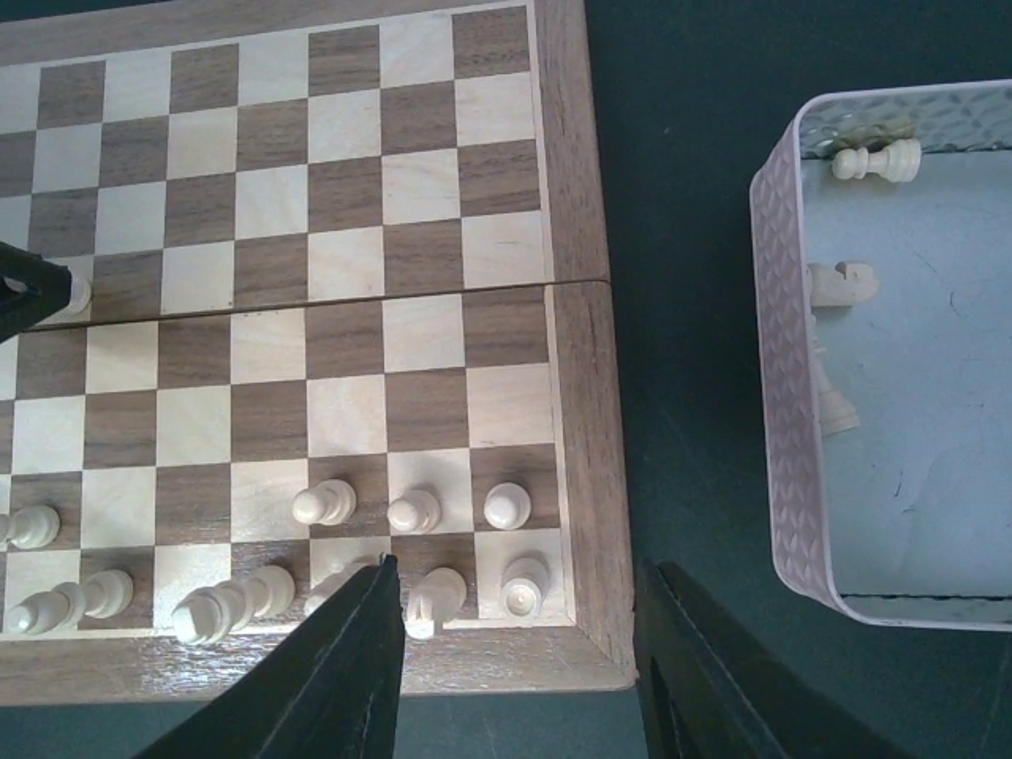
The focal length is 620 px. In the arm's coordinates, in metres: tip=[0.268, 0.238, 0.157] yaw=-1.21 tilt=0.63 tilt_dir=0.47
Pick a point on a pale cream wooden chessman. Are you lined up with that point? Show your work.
Pale cream wooden chessman: pixel (212, 612)
Where the gripper would land if lowered straight down: (542, 537)
Error right in the image ≈ -0.094 m
Error up in the image ≈ -0.019 m
Image right, in the arm's axes = (cos(yaw), sin(yaw)) = (cos(-1.21), sin(-1.21)) = (0.353, -0.936)
Image up, in the arm's axes = (-sin(yaw), cos(yaw)) = (0.936, 0.353)
Move = error right × image right + error up × image up = -0.094 × (0.353, -0.936) + (-0.019) × (0.936, 0.353) = (-0.051, 0.081) m
Target = tip + move = (0.268, 0.238) + (-0.051, 0.081) = (0.217, 0.319) m
Length of the move = √((-0.051)² + 0.081²) = 0.096 m
Lined up (within 0.02 m)? 0.096 ≥ 0.02, so no
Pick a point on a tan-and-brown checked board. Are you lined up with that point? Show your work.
Tan-and-brown checked board: pixel (321, 209)
Where the gripper would land if lowered straight down: (542, 537)
Error right in the image ≈ -0.085 m
Error up in the image ≈ 0.125 m
Image right, in the arm's axes = (cos(yaw), sin(yaw)) = (cos(-1.21), sin(-1.21)) = (0.353, -0.936)
Image up, in the arm's axes = (-sin(yaw), cos(yaw)) = (0.936, 0.353)
Move = error right × image right + error up × image up = -0.085 × (0.353, -0.936) + 0.125 × (0.936, 0.353) = (0.087, 0.124) m
Target = tip + move = (0.268, 0.238) + (0.087, 0.124) = (0.355, 0.362) m
Length of the move = √(0.087² + 0.124²) = 0.151 m
Lined up (within 0.02 m)? 0.151 ≥ 0.02, so no
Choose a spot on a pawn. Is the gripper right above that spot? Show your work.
Pawn: pixel (328, 502)
Where the gripper would land if lowered straight down: (542, 537)
Error right in the image ≈ -0.070 m
Error up in the image ≈ 0.013 m
Image right, in the arm's axes = (cos(yaw), sin(yaw)) = (cos(-1.21), sin(-1.21)) = (0.353, -0.936)
Image up, in the arm's axes = (-sin(yaw), cos(yaw)) = (0.936, 0.353)
Move = error right × image right + error up × image up = -0.070 × (0.353, -0.936) + 0.013 × (0.936, 0.353) = (-0.013, 0.070) m
Target = tip + move = (0.268, 0.238) + (-0.013, 0.070) = (0.255, 0.308) m
Length of the move = √((-0.013)² + 0.070²) = 0.071 m
Lined up (within 0.02 m)? 0.071 ≥ 0.02, so no
